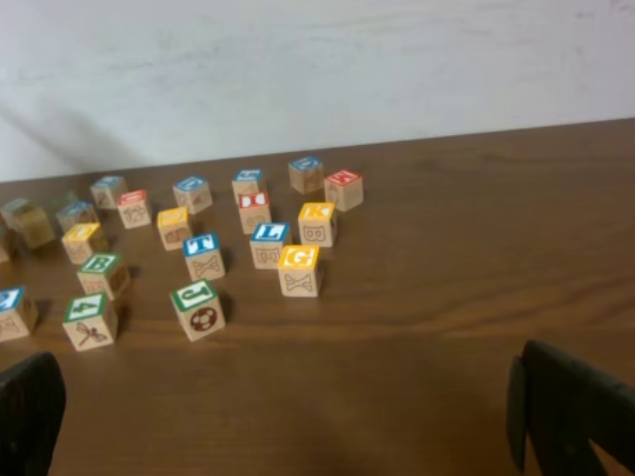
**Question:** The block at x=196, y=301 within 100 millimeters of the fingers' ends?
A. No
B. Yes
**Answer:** A

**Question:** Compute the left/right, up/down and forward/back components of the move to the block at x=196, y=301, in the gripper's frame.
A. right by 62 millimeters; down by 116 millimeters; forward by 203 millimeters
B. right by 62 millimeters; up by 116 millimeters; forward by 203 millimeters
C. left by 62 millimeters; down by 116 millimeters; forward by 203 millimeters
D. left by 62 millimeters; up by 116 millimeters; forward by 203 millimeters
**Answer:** C

